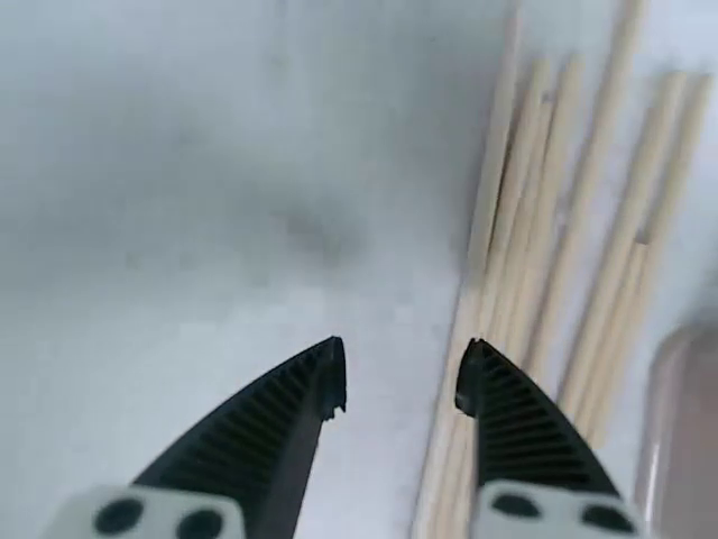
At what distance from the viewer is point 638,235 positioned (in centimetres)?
16.7

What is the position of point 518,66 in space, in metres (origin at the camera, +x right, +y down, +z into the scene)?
(0.044, -0.060, 0.150)

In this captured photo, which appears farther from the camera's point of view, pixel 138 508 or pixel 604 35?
pixel 604 35

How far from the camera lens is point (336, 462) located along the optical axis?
0.555 feet

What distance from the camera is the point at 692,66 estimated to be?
0.518 ft

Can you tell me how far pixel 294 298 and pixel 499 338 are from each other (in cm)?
6.9

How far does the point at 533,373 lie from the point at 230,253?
0.107 m

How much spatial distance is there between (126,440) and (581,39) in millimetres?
184

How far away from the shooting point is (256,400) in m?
0.105

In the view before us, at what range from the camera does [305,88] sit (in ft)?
0.467

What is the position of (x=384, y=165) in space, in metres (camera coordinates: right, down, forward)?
(0.004, -0.031, 0.150)

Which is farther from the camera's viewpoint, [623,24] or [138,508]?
[623,24]

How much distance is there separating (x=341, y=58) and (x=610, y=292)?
0.373 ft

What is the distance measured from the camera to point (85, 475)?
0.157 m

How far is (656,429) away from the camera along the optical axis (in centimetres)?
18.1

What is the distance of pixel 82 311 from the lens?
0.146 metres

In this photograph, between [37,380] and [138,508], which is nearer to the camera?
[138,508]

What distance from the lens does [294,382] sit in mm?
112

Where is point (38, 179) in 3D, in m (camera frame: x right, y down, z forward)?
(-0.089, -0.024, 0.137)

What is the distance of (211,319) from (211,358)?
0.013 m

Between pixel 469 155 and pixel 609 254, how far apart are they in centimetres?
5.8
